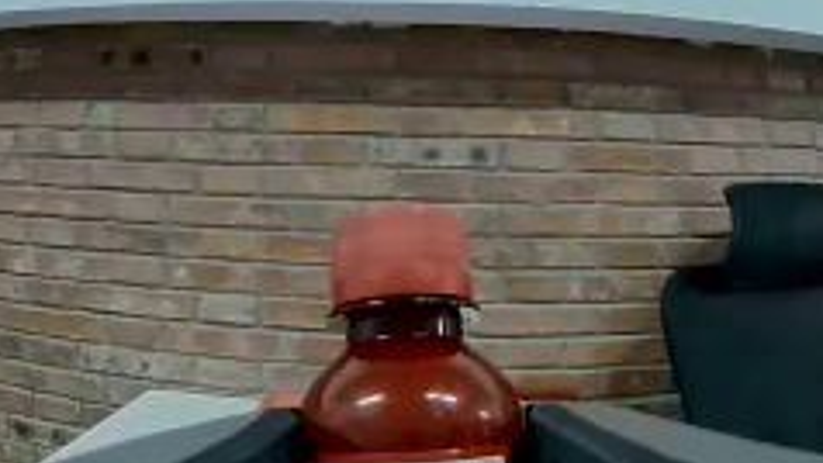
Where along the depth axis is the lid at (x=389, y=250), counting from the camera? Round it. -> 10 cm.
